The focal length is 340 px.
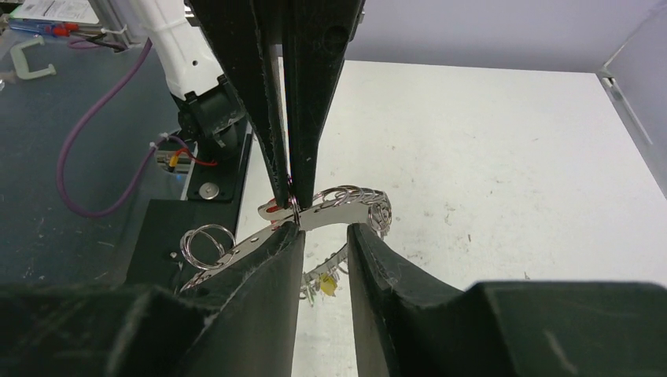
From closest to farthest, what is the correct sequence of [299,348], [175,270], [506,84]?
[299,348] < [175,270] < [506,84]

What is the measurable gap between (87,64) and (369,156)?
22.93 inches

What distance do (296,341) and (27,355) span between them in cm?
43.4

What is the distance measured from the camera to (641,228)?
1.760ft

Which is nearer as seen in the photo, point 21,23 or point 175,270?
point 175,270

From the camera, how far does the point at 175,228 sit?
49.1 centimetres

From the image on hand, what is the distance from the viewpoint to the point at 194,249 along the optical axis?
1.568ft

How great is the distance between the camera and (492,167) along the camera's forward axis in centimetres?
58.5

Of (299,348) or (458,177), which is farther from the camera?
(458,177)

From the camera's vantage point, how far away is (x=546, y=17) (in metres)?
0.668

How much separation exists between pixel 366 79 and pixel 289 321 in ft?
2.078

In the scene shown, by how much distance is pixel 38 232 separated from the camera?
48.2cm

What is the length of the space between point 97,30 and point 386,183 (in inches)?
26.38

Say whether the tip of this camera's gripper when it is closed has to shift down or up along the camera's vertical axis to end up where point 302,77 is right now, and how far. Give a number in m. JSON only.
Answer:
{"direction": "up", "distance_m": 0.055}

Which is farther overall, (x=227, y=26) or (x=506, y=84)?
(x=506, y=84)

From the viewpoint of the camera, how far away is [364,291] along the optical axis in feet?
0.311

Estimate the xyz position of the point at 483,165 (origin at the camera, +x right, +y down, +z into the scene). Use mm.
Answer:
(262, -39, 586)

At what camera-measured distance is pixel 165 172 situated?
544mm

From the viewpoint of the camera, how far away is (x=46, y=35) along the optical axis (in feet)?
2.294

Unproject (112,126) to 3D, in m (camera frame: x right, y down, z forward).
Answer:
(-0.379, -0.108, 0.588)

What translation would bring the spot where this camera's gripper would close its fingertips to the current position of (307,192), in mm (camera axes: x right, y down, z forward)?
(-7, -16, -2)

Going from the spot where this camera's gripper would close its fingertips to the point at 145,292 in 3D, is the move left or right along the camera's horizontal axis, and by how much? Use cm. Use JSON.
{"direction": "left", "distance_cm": 1.6}

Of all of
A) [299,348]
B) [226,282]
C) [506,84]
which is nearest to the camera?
[226,282]

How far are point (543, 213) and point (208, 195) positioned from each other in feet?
1.728

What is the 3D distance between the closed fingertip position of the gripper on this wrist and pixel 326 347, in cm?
32.8

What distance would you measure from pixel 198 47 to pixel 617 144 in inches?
28.89

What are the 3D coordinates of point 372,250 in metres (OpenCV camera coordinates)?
(0.013, 0.019, 0.105)
